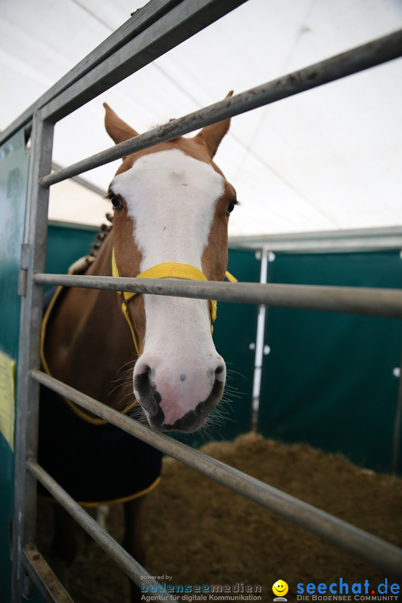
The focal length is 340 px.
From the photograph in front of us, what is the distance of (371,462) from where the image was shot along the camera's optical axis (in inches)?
130

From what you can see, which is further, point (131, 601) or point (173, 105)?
point (173, 105)

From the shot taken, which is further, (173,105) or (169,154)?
(173,105)

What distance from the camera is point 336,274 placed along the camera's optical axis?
3.49m

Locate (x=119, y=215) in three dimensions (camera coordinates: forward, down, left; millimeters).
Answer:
(1131, -285, 270)

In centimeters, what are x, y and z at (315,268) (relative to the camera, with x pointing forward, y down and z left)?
(362, -35, -122)

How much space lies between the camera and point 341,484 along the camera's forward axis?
302 centimetres

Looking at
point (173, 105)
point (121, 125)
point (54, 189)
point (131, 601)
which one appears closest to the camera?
point (121, 125)

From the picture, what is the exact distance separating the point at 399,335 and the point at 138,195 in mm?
3039

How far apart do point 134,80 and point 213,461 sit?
2.45 metres

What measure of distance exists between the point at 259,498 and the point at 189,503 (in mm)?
2592

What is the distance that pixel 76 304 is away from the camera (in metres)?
1.63

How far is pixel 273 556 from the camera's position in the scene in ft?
7.20

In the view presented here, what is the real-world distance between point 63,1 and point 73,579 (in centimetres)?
318

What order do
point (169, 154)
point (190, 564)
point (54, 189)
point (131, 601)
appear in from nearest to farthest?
point (169, 154), point (131, 601), point (190, 564), point (54, 189)

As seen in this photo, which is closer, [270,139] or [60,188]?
[270,139]

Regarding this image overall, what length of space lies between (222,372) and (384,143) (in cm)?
229

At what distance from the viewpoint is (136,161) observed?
3.67ft

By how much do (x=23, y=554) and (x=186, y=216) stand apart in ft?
3.82

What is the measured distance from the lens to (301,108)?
2219 mm

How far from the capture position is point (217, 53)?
2.04 metres

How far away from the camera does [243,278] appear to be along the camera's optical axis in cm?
370

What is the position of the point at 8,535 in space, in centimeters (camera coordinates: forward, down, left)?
(130, 89, 73)
